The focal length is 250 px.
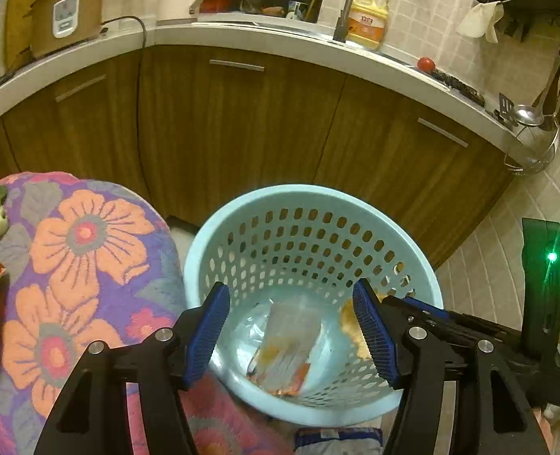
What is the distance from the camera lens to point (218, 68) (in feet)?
1.631

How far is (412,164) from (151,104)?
73.2cm

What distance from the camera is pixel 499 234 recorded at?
458 mm

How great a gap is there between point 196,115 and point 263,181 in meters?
0.274

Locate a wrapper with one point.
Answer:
[288,347]

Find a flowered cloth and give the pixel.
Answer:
(76,247)

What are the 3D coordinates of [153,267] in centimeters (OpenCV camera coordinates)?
(-8.4, 2.7, 14.7)

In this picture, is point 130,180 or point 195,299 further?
point 130,180

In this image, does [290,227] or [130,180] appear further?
[130,180]

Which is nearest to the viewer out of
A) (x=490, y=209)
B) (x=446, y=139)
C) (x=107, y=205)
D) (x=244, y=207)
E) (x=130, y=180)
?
(x=107, y=205)

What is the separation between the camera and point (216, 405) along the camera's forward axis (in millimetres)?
103

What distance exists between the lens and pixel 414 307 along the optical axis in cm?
16.8

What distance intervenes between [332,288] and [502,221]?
512mm

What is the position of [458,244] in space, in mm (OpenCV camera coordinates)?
(560, 56, 629)

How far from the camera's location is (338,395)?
0.744ft

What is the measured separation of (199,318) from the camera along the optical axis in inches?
3.37

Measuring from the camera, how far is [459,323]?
0.523ft

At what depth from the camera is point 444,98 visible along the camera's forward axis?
1.234 feet

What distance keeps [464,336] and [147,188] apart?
0.873 m
